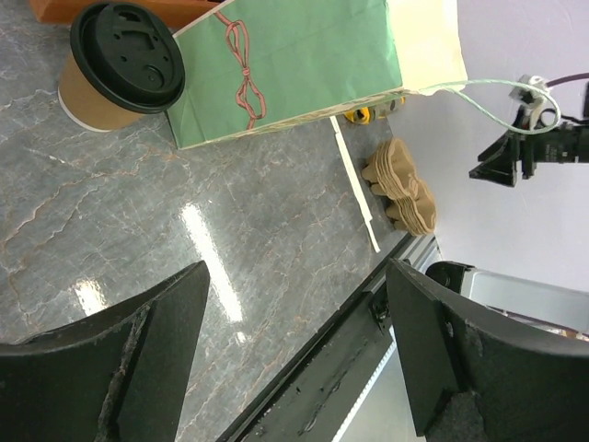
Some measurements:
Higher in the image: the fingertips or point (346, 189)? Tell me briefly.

In the image, point (346, 189) appears higher than the fingertips.

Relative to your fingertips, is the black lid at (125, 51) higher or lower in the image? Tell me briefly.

The black lid at (125, 51) is higher in the image.

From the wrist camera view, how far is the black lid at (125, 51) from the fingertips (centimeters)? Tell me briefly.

I'd put it at 23.2 cm.

